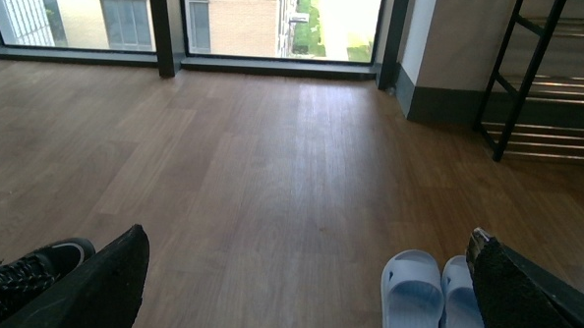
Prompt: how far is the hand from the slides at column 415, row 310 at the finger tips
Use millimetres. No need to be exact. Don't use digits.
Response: Fifty-two millimetres.

